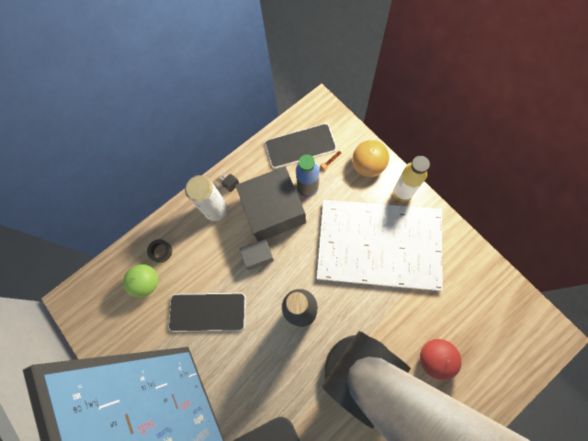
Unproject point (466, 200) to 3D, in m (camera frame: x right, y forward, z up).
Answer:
(0.526, 1.152, 0.060)

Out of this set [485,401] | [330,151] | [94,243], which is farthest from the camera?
[94,243]

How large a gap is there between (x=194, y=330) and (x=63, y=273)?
1273mm

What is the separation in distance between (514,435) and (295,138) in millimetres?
702

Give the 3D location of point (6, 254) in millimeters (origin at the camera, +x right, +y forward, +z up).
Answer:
(-1328, 1744, -155)

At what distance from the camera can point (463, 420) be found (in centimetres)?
29.3

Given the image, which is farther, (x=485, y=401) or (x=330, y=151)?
(x=330, y=151)

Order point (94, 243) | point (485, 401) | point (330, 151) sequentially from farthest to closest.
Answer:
point (94, 243) → point (330, 151) → point (485, 401)

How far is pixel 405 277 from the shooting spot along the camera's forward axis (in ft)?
2.46

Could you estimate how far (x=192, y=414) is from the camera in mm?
496

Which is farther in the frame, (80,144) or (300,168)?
(80,144)

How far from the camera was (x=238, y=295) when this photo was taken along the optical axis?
0.76 meters

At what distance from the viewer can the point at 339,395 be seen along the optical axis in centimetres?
57.7

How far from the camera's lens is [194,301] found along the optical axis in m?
0.76

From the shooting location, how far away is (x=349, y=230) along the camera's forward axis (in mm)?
782

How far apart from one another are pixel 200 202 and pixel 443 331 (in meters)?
0.53

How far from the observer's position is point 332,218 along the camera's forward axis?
0.79m

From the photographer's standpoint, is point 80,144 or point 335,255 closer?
point 335,255

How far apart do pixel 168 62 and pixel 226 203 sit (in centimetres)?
35.3

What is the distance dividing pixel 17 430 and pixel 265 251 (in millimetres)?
468

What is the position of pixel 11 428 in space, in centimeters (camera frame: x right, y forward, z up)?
(-40.3, 53.8, -29.7)

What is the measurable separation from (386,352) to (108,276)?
0.58 metres

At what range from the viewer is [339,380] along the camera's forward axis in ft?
1.94
